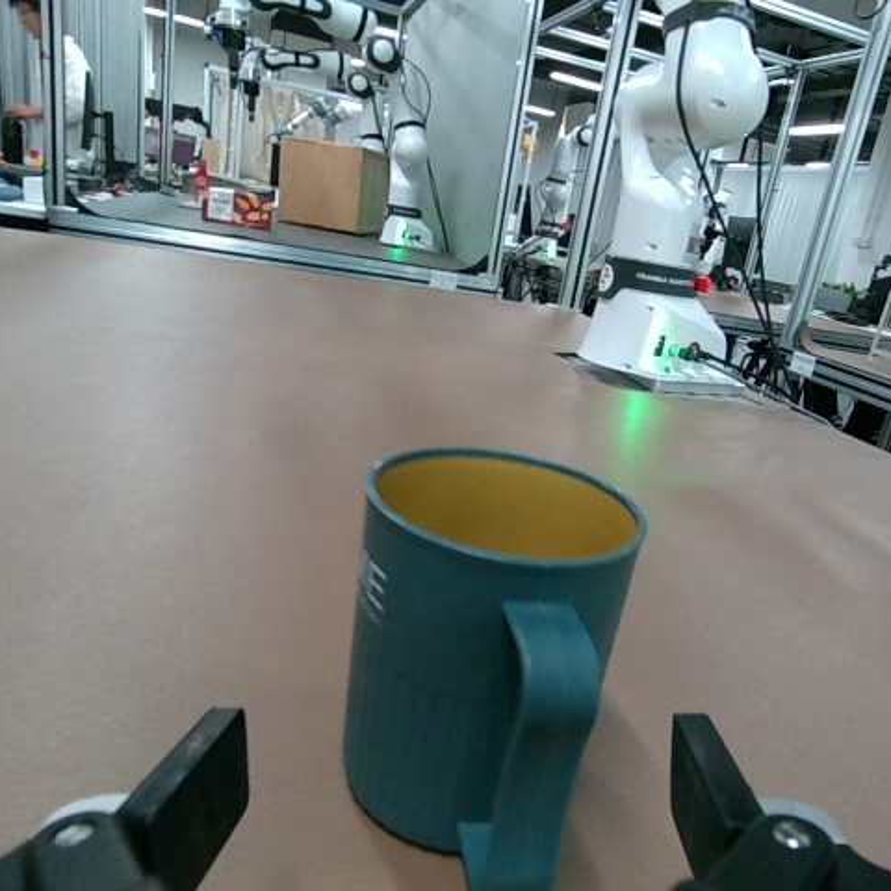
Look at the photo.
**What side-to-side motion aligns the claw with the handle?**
right 1.1 centimetres

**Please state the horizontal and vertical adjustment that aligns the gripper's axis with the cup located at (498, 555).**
right 0.8 centimetres and up 3.9 centimetres

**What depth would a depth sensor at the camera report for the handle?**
16.9 centimetres

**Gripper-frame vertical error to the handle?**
down 3.2 centimetres

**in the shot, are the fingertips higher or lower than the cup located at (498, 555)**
lower

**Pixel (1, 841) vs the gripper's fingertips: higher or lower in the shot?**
lower

